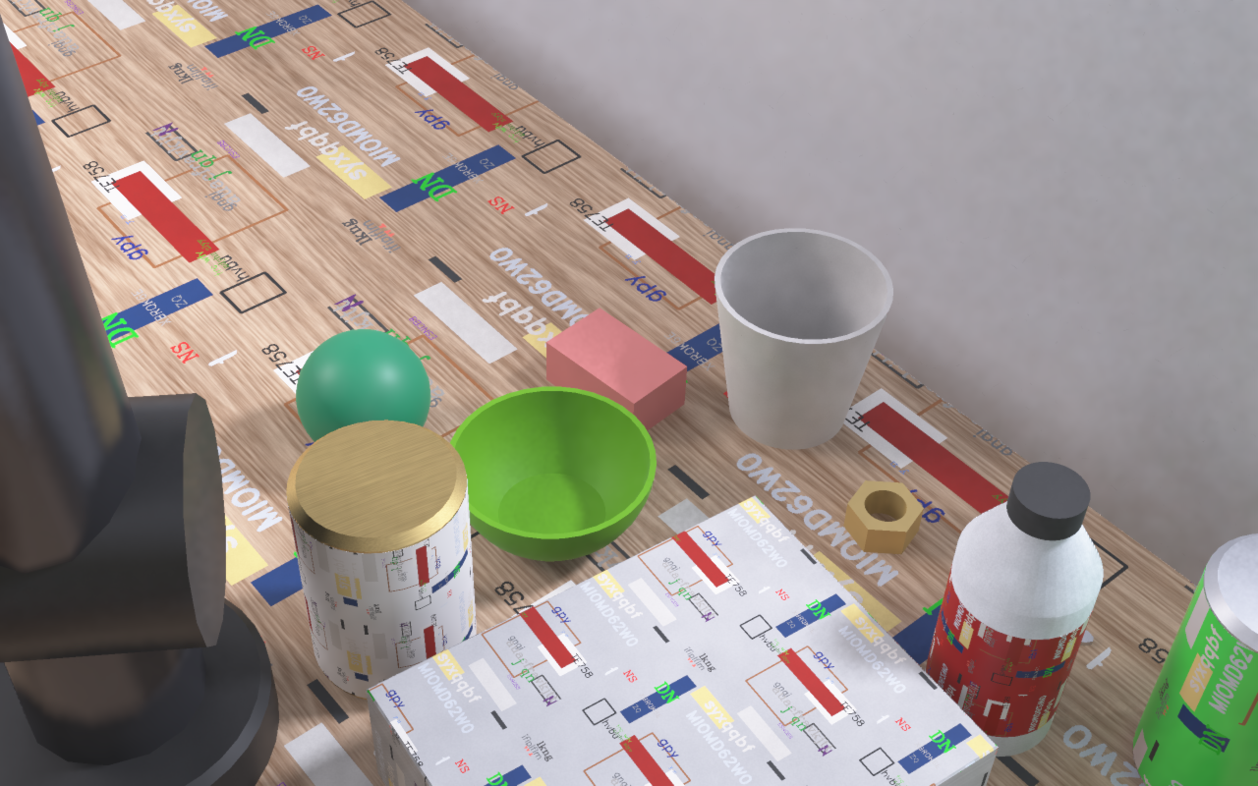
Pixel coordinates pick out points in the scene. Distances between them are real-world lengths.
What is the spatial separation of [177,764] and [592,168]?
48.6cm

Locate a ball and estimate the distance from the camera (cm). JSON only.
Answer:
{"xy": [361, 383], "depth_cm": 77.6}

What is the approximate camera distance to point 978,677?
674 mm

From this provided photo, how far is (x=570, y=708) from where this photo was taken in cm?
64.3

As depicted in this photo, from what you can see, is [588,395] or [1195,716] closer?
[1195,716]

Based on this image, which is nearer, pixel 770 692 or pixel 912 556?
pixel 770 692

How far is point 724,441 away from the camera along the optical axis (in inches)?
33.05

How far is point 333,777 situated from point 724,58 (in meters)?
0.585

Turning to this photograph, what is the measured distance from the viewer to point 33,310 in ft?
1.557

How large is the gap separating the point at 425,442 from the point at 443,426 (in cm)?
16.2

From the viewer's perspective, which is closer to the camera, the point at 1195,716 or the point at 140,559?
the point at 140,559

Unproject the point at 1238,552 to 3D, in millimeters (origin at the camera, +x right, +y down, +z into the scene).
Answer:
(239, 62, 633)

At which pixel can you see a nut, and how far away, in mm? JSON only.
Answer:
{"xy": [886, 504], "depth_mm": 801}

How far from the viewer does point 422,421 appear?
0.802 m

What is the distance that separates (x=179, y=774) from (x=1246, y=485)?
581 mm

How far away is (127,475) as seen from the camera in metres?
0.561

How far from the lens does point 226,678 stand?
0.682 metres

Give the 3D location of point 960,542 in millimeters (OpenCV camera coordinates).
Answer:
(136, 61, 663)

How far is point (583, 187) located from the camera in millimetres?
993
